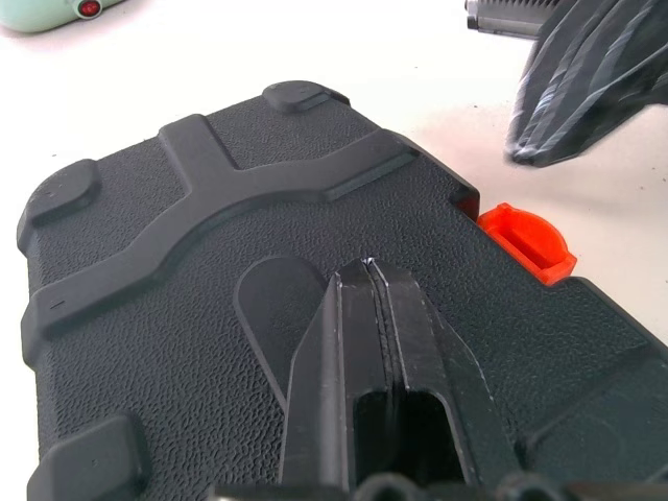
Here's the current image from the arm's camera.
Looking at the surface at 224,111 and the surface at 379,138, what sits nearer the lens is the surface at 379,138.
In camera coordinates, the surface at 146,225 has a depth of 141 mm.
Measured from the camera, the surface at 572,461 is 86 mm away.
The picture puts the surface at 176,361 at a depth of 107 mm.
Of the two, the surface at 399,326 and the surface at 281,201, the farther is the surface at 281,201.
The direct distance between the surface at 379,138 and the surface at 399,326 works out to 101 mm.
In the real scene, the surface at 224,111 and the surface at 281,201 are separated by 71 mm, point to point.
